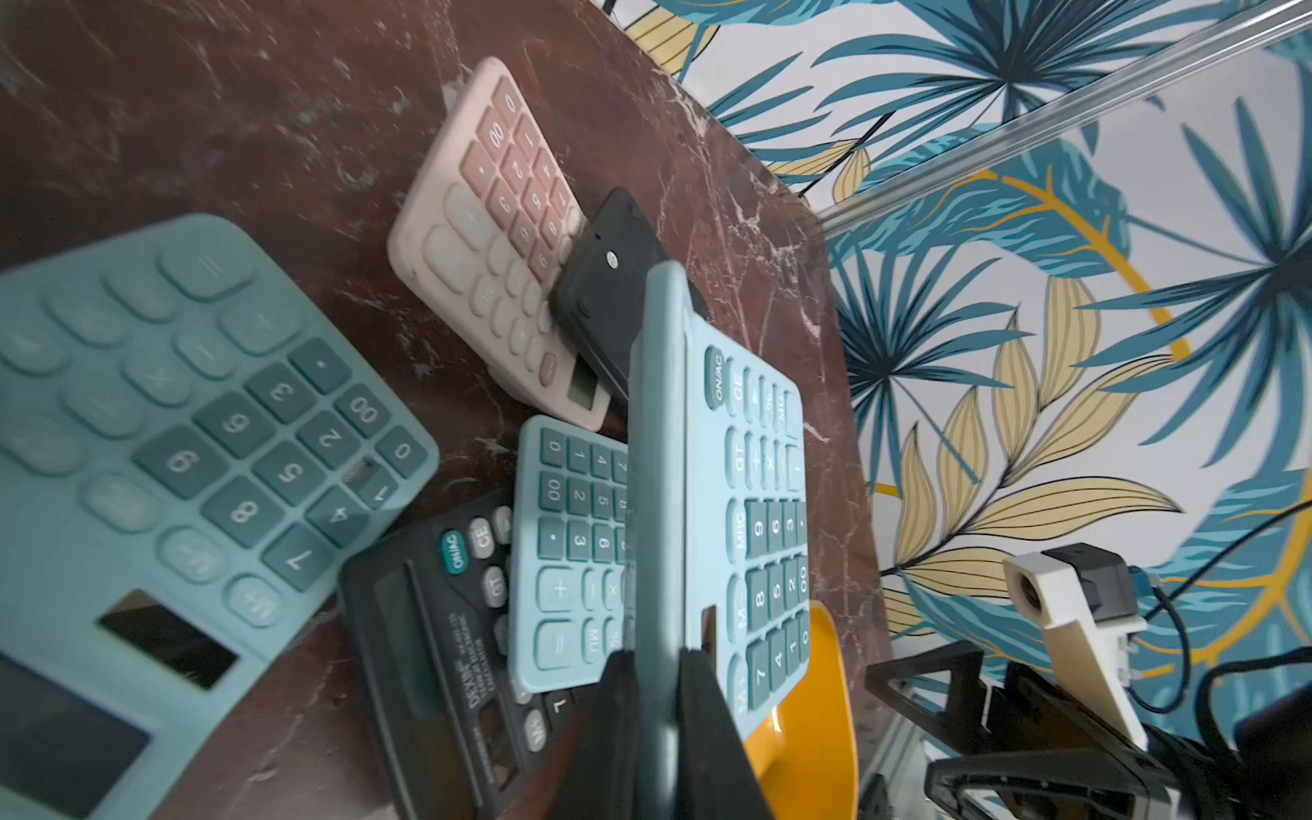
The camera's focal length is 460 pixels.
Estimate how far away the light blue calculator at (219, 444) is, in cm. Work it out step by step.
Real size: about 15.5 cm
Edge pixels: (219, 219), (219, 722)
Apparent size = 722 - 219 = 503 px
Distance = focal length * real size / apparent size = 460 * 15.5 / 503 = 14.2 cm
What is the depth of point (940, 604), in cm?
70.6
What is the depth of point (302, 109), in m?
0.20
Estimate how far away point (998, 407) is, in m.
0.67
